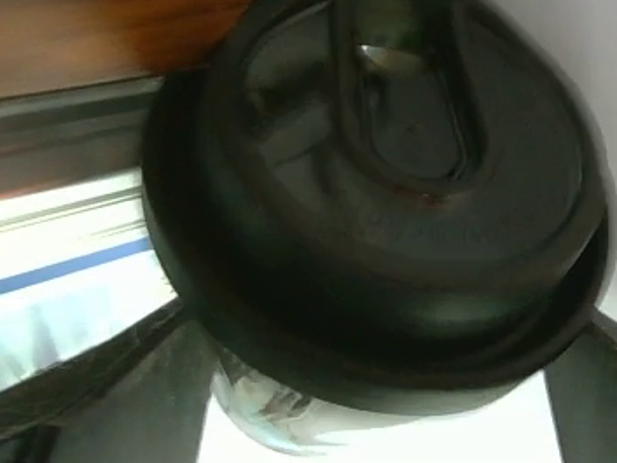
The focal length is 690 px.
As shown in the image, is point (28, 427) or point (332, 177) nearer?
point (28, 427)

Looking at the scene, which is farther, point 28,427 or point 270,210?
point 270,210

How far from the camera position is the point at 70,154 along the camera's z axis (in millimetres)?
147

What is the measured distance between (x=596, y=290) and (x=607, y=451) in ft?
0.110

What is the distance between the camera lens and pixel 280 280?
0.331ft

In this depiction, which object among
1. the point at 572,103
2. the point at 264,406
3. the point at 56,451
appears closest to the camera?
the point at 56,451

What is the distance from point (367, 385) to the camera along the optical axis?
0.100 m

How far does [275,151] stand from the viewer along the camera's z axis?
0.103 meters

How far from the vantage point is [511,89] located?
4.59 inches

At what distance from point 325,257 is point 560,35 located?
3.05 inches

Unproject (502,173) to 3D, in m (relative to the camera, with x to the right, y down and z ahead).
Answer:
(0.031, -0.009, 0.107)

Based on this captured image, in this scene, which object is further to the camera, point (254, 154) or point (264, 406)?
point (264, 406)

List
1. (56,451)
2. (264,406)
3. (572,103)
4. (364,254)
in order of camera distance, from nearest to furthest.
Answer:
1. (56,451)
2. (364,254)
3. (572,103)
4. (264,406)

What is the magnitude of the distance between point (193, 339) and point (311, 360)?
2.2 centimetres

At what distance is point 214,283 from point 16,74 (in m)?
0.041

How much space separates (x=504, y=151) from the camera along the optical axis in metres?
0.109

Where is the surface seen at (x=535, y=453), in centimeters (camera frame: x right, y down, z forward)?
(6.1, 5.9, 18.1)

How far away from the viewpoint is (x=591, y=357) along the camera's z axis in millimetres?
93

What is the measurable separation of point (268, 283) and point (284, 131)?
0.076ft

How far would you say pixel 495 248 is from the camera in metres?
0.100

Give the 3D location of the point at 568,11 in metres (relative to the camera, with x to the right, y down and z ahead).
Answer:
(0.052, -0.044, 0.132)

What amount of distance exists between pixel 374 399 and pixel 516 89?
5.8 centimetres

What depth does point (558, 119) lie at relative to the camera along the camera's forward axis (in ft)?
0.377
